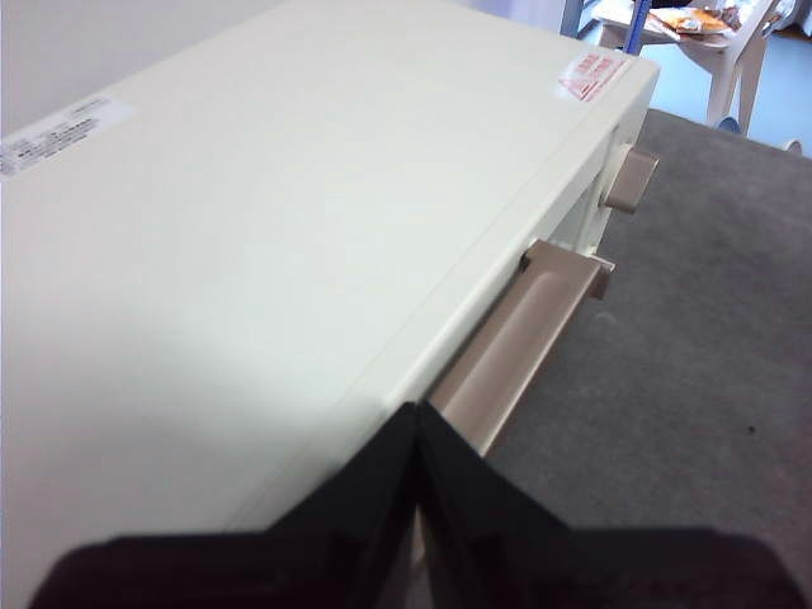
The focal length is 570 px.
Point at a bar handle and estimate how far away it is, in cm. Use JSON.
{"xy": [514, 344], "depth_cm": 18.8}
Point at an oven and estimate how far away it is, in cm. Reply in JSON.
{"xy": [319, 229], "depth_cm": 20.3}
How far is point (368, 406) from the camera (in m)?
0.157
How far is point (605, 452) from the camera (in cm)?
37.3
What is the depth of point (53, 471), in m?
0.143
